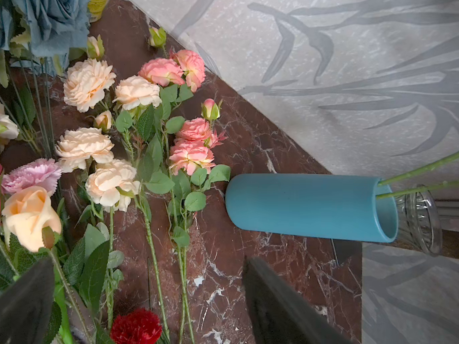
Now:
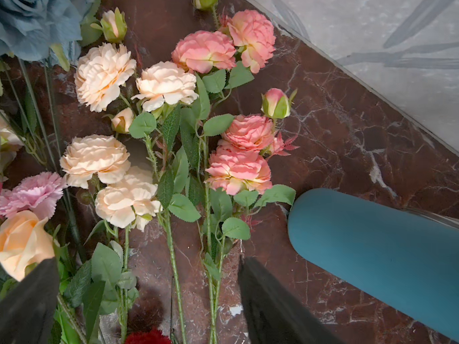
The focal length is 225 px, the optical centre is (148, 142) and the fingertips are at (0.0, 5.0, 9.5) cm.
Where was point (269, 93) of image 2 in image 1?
[206, 101]
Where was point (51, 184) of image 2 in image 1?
[53, 164]
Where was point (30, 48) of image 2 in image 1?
[57, 45]
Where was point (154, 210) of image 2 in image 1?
[135, 189]
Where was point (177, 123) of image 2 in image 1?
[149, 119]
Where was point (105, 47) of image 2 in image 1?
[93, 60]
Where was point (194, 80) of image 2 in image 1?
[158, 90]
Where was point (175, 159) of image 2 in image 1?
[148, 147]
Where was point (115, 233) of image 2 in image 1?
[101, 216]
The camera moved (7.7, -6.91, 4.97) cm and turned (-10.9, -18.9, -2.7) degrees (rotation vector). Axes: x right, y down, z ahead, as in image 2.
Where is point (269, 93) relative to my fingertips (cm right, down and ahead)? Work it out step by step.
Match in image 1: (206, 101)
Lens distortion: small
With the camera's turn undone = (206, 101) rotated by (10.9, 18.9, 2.7) degrees = (307, 49)
Shift in y = 49 - 93 = -44 px
Pixels from centre = 49 - 142 = -93 px
Depth = (focal length * move down - pixels from centre * move ahead) / shift = (225 * (-6.91) - (-93) * 4.97) / (-44) = (-1554.75 - (-462.21)) / (-44) = -1092.54 / (-44) = 24.8 cm
Right of the camera: about 13.4 cm
Down from the camera: about -5.2 cm
From the fingertips = (right, down, depth) - fingertips = (13.4, -5.2, 24.8) - (0.0, 5.0, 9.5) = (13.4, -10.2, 15.3) cm
If I closed now, would that point be between the fingertips? no
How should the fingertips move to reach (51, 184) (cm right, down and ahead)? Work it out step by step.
Match in image 1: (53, 164)
Lens distortion: small
With the camera's turn undone = (53, 164) rotated by (10.9, 18.9, 2.7) degrees = (133, 118)
Shift in x = 133 - 51 = 82 px
Pixels from centre = 133 - 148 = -15 px
Depth = (focal length * move right - pixels from centre * move ahead) / shift = (225 * 7.7 - (-15) * 4.97) / 82 = (1732.5 - (-74.55)) / 82 = 1807.05 / 82 = 22.0 cm
Right of the camera: about -9.4 cm
Down from the camera: about 3.8 cm
From the fingertips = (right, down, depth) - fingertips = (-9.4, 3.8, 22.0) - (0.0, 5.0, 9.5) = (-9.4, -1.2, 12.5) cm
If I closed now, would that point be between the fingertips? no
